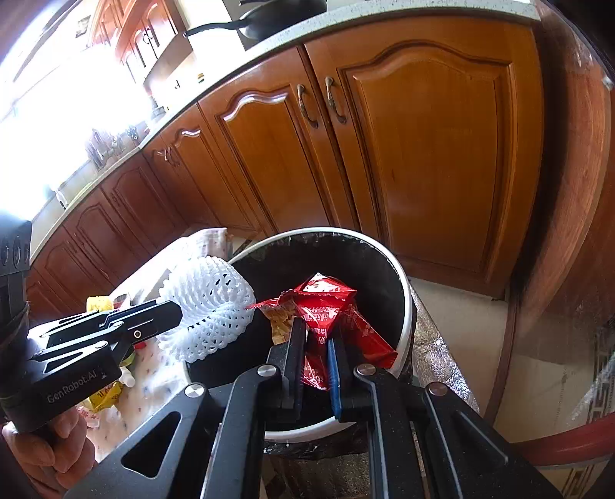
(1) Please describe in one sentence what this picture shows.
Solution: A black gripper holds a shiny red wrapper over a round, black-lined bin, with a white perforated item beside it and wooden cabinets in the background.
(2) Looking at this photo, is the point @ column 327, row 307 or the spot at pixel column 145, row 395 farther from where the picture was taken?
Solution: spot at pixel column 145, row 395
(3) What's the z-distance of the spot at pixel column 382, row 212 from the camera? Measure in centimetres. Number only.
Solution: 59.3
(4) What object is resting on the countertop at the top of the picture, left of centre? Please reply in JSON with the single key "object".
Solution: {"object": "black frying pan"}
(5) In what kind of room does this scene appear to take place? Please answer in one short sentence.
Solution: The scene appears to take place in a kitchen.
